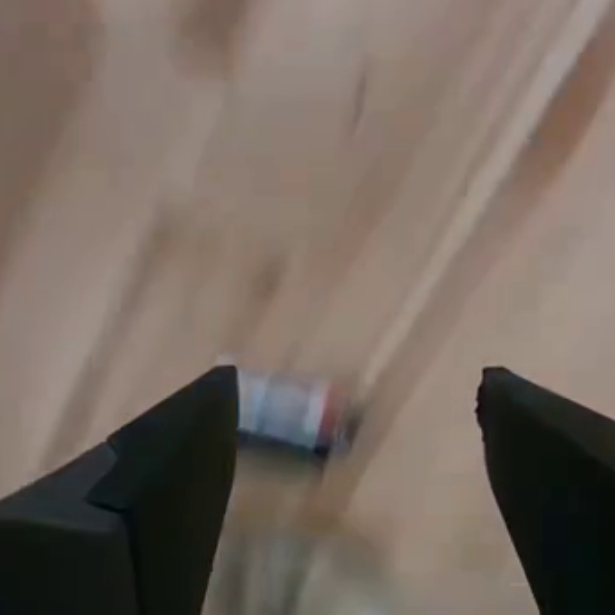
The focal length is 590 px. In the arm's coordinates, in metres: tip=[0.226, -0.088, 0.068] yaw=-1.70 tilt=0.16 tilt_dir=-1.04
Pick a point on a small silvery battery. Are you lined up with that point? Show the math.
Small silvery battery: at (282, 410)
Spot straight below the gripper: (308, 284)
Gap right in the image ≈ -0.010 m
Gap up in the image ≈ -0.048 m
Image right, in the arm's axes = (cos(yaw), sin(yaw)) = (cos(-1.70), sin(-1.70)) = (-0.129, -0.992)
Image up, in the arm's axes = (-sin(yaw), cos(yaw)) = (0.992, -0.129)
Move = gap right * image right + gap up * image up = -0.010 * (-0.129, -0.992) + (-0.048) * (0.992, -0.129) = (-0.046, 0.016) m
Target = tip + move = (0.226, -0.088) + (-0.046, 0.016) = (0.180, -0.072) m
Distance to move = sqrt((-0.046)^2 + 0.016^2) = 0.049 m
Lined up (within 0.02 m)? 0.049 >= 0.02, so no
